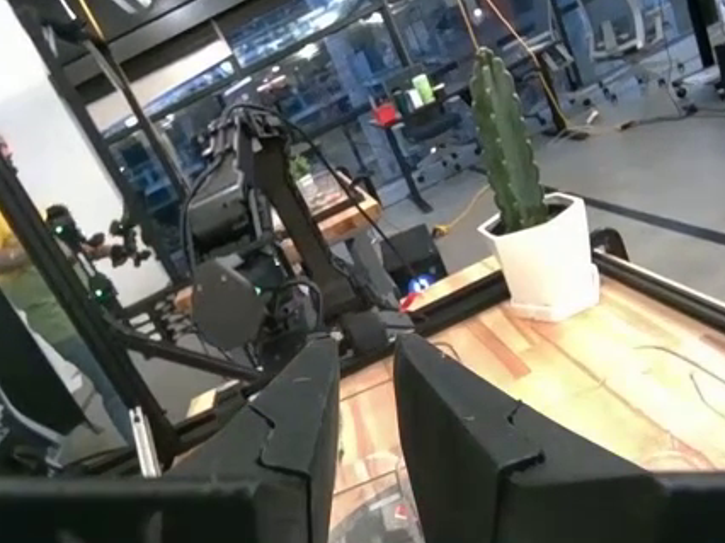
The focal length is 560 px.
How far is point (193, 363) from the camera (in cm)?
86.5
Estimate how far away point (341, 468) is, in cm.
68.5
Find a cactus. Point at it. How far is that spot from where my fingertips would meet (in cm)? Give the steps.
Where the fingertips would meet: at (377, 361), depth ≈ 10.9 cm
Cactus: at (499, 116), depth ≈ 69.7 cm
Ahead = object depth − fingertip depth = 69.7 − 10.9 = 58.8 cm
Right of the fingertips ≈ 21.1 cm
Down from the fingertips ≈ -20.8 cm
Straight-line distance = √(ahead² + right² + down²) = √(58.8² + 21.1² + (-20.8)²) = 65.8 cm
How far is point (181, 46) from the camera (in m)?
4.78
